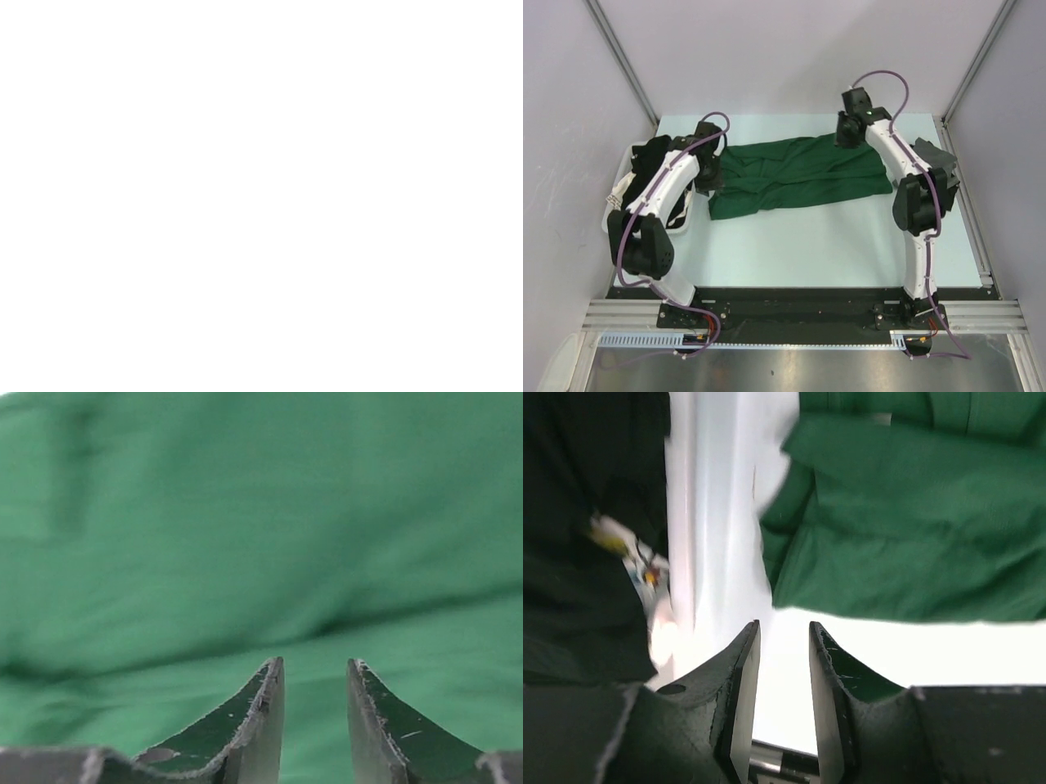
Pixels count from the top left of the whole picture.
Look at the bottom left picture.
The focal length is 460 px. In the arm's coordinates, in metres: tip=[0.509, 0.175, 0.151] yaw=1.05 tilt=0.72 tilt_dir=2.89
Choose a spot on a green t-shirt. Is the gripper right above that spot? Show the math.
Green t-shirt: pixel (313, 503)
Spot straight below the gripper: (367, 598)
Error right in the image: about -0.031 m
Error up in the image: about 0.054 m
Image right, in the arm's axes = (cos(yaw), sin(yaw)) = (cos(1.05), sin(1.05)) = (0.498, 0.867)
Image up, in the arm's axes = (-sin(yaw), cos(yaw)) = (-0.867, 0.498)
Move = error right * image right + error up * image up = -0.031 * (0.498, 0.867) + 0.054 * (-0.867, 0.498) = (-0.062, 0.000) m
New position = tip + move = (0.509, 0.175) + (-0.062, 0.000) = (0.447, 0.175) m
Length of the move = sqrt((-0.062)^2 + 0.000^2) = 0.062 m
Lined up (within 0.02 m)? 0.062 >= 0.02, so no
